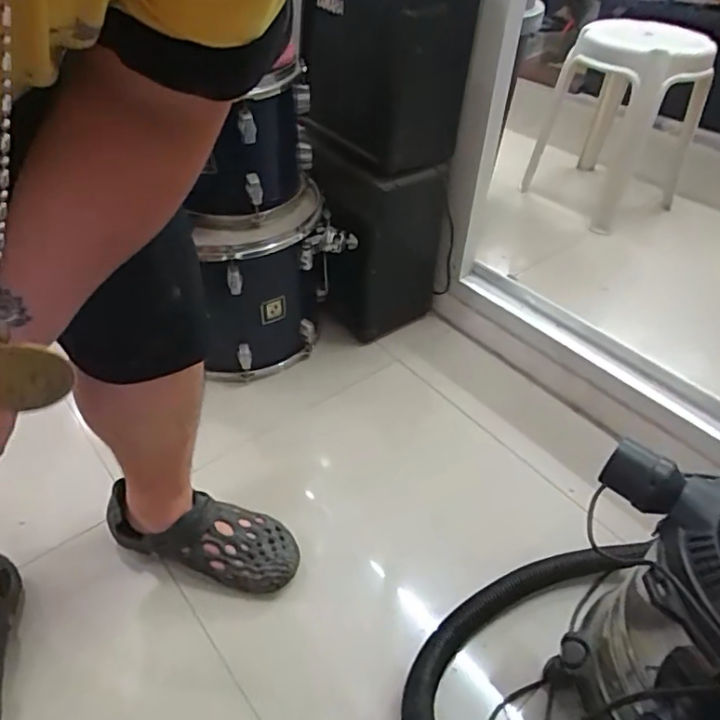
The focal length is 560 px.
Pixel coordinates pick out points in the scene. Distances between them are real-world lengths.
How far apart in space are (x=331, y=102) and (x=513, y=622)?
974 mm

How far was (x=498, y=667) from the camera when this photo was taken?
847 mm

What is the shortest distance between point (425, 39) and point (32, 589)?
1063 millimetres

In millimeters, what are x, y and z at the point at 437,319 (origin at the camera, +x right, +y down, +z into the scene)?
(186, -97, 1343)

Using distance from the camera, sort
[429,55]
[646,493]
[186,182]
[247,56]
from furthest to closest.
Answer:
1. [429,55]
2. [646,493]
3. [186,182]
4. [247,56]

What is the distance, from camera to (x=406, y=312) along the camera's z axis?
1268 millimetres

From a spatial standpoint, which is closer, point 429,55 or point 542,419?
point 429,55

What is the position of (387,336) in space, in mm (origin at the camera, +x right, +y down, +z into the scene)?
(62, -54, 1270)

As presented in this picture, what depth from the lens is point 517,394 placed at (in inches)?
48.15

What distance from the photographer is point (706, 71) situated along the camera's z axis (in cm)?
139.8

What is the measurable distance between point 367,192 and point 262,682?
0.84 metres

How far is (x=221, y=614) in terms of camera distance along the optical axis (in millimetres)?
820

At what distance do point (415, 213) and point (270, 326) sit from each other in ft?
1.22

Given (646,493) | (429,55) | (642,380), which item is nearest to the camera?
(646,493)

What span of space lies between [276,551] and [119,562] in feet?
0.82

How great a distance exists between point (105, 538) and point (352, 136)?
0.82 m

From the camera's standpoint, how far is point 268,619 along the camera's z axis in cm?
83.6

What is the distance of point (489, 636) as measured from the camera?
0.90 meters

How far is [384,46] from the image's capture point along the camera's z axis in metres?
0.98

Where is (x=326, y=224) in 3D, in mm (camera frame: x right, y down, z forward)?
(-66, -264, 1101)

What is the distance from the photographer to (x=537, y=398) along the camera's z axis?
1195 mm

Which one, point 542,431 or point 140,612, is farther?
point 542,431

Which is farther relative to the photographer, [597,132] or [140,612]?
[597,132]
